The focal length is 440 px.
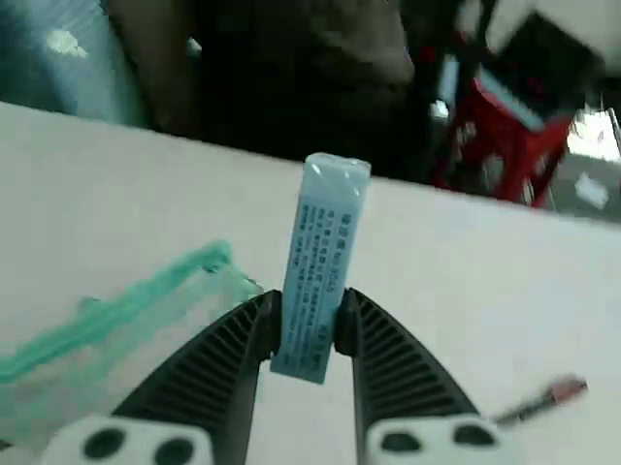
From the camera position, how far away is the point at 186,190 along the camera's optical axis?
520 mm

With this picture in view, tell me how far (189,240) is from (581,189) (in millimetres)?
1695

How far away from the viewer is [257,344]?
0.367 feet

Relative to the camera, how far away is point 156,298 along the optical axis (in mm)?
422

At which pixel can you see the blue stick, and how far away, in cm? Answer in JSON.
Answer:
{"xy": [329, 232], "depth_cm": 12.8}

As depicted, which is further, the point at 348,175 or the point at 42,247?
the point at 42,247

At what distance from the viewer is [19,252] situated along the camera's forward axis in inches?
17.46

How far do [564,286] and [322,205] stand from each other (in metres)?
0.47

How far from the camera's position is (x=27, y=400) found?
0.36 m

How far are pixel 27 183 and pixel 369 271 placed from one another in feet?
1.31

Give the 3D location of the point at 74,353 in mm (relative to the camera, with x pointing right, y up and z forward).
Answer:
(-216, -105, 384)

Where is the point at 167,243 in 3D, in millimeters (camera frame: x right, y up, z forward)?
(-165, -12, 471)

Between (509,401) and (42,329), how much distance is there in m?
0.43

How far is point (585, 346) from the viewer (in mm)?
456

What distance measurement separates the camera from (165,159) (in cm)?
54.7

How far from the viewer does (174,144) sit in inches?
22.18

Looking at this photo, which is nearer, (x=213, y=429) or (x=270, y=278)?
(x=213, y=429)
